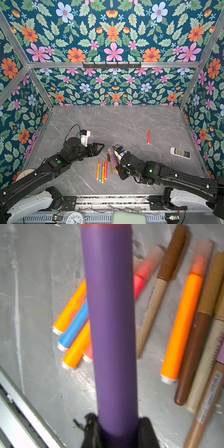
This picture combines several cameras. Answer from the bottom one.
**Depth to pixel (x=22, y=273), please.
(1) 54 cm
(2) 16 cm
(3) 29 cm**
3

**Depth to pixel (x=157, y=248), please.
(1) 23 cm
(2) 13 cm
(3) 42 cm**
1

**Depth to pixel (x=128, y=344), please.
(1) 7 cm
(2) 4 cm
(3) 13 cm**
1

**Depth to pixel (x=67, y=406), please.
(1) 26 cm
(2) 17 cm**
1

**Depth to pixel (x=38, y=238), please.
(1) 29 cm
(2) 62 cm**
1

**Depth to pixel (x=11, y=286), please.
(1) 30 cm
(2) 48 cm**
1

**What distance is pixel (x=50, y=287) from the camera at?
(1) 11 cm
(2) 44 cm
(3) 18 cm
(4) 28 cm**
4

